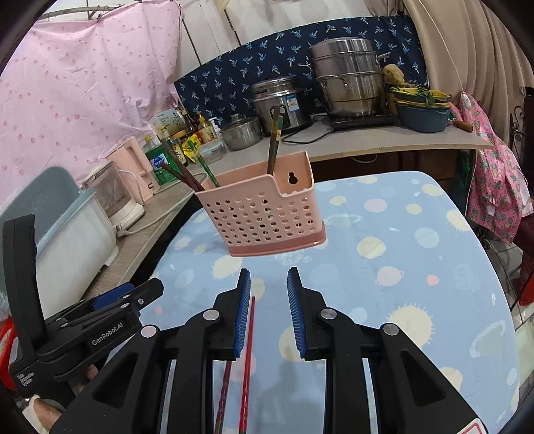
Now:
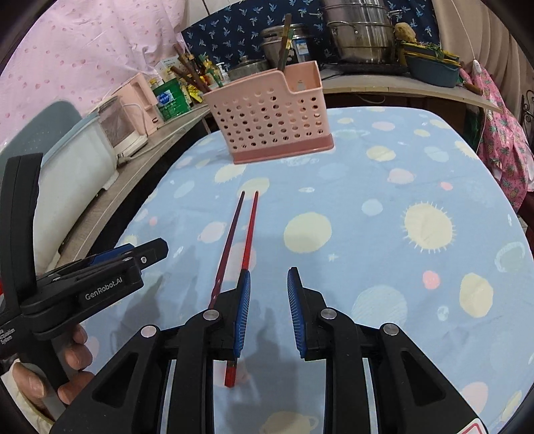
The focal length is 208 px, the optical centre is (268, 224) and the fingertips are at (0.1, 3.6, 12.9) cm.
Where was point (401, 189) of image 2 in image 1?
[387, 292]
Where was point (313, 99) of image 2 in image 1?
[304, 200]
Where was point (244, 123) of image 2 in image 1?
[237, 223]
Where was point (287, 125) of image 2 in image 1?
[279, 225]
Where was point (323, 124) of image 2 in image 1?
[315, 221]
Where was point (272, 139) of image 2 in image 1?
[265, 237]
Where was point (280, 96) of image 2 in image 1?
[272, 199]
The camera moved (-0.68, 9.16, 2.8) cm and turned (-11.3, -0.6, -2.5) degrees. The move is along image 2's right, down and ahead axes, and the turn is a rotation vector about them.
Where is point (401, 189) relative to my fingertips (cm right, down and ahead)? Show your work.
Match in image 1: (387, 292)
Lens distortion: too large to triangulate
Depth by eye ≈ 21.4 cm
Right of the camera ≈ 16.2 cm
Down from the camera ≈ -4.3 cm
From the fingertips = (right, down, depth) - fingertips = (16.2, -4.3, 21.4) - (0.1, 3.6, 12.9) = (16.1, -7.9, 8.5) cm
Is that point where the fingertips would close? no
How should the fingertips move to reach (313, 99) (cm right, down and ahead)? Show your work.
Match in image 1: (304, 200)
Lens distortion: too large to triangulate
Depth by eye ≈ 26.3 cm
Right of the camera ≈ 6.7 cm
Down from the camera ≈ -18.6 cm
From the fingertips = (right, down, depth) - fingertips = (6.7, -18.6, 26.3) - (0.1, 3.6, 12.9) = (6.6, -22.2, 13.4) cm
Is that point where the fingertips would close? no
